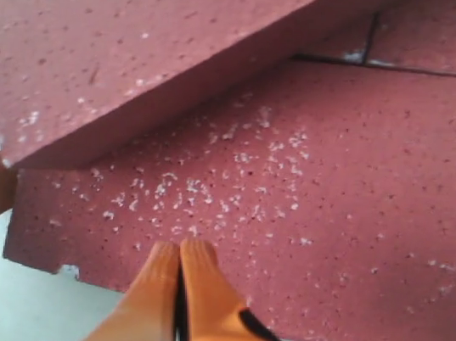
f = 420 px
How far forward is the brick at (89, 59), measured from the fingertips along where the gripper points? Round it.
roughly 6 centimetres
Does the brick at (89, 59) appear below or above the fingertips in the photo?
above
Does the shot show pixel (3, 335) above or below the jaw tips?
below
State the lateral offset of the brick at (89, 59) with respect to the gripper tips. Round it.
3 centimetres to the left
